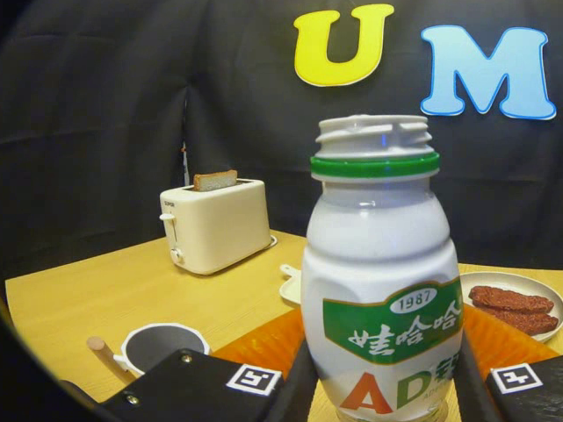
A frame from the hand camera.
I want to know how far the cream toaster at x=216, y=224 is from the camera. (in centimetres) Approx. 58.7 cm.
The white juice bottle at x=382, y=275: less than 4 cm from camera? No.
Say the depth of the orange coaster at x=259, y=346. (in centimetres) Approx. 10.7 cm.
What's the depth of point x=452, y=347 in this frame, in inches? Approx. 3.2 in.
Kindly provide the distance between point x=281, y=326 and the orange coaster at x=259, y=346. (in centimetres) Approx. 1.9 cm.
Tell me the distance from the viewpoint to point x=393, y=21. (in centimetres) Approx. 60.1 cm.
